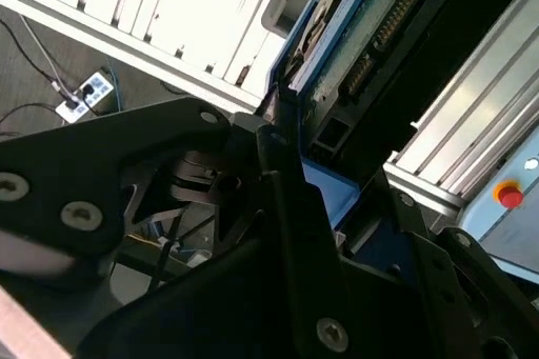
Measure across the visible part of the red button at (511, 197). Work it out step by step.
True size ≈ 3.3 cm
Opposite edges: (502, 188), (520, 206)
Size in the image = √((520 - 502)² + (206 - 188)²) = 25 px
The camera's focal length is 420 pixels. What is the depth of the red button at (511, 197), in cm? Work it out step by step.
Distance from the camera = focal length · true size / size in the image = 420 · 3.3 / 25 = 55.4 cm
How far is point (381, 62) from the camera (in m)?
0.119
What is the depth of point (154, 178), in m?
0.101
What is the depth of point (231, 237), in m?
0.101
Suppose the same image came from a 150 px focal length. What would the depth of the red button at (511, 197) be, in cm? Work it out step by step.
Distance from the camera = focal length · true size / size in the image = 150 · 3.3 / 25 = 19.8 cm
